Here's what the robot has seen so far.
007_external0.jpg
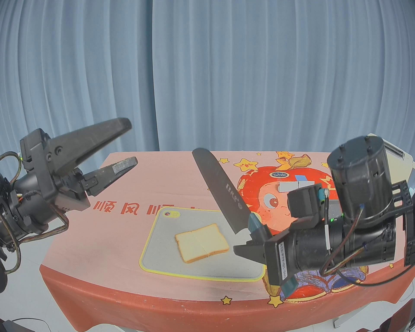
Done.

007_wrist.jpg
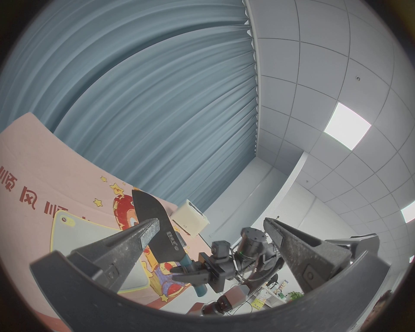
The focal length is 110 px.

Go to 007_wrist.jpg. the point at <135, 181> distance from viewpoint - 1.16m
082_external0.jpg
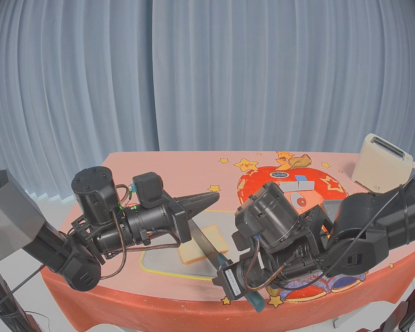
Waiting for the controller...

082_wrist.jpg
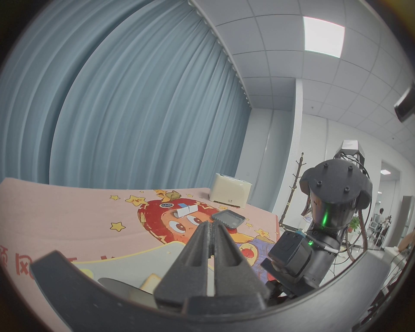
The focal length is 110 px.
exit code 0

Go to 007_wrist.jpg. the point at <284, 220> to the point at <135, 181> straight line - 3.19m
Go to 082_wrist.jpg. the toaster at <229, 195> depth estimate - 0.64m
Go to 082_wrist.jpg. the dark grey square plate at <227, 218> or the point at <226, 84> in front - the dark grey square plate at <227, 218>
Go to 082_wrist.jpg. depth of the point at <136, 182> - 0.94m
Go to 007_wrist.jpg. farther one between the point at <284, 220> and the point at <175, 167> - the point at <284, 220>
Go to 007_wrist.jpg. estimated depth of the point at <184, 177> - 1.71m
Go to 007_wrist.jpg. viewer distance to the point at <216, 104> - 1.35m
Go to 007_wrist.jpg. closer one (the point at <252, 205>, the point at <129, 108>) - the point at <129, 108>
